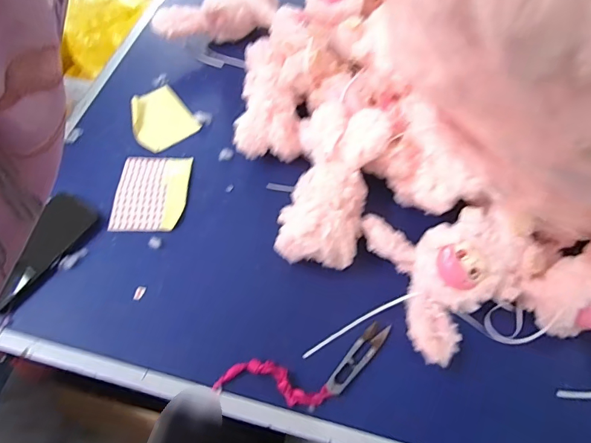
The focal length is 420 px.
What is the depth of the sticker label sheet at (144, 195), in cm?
61.3
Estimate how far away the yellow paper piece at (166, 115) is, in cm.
69.0
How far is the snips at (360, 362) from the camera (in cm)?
48.4
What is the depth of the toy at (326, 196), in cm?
56.9
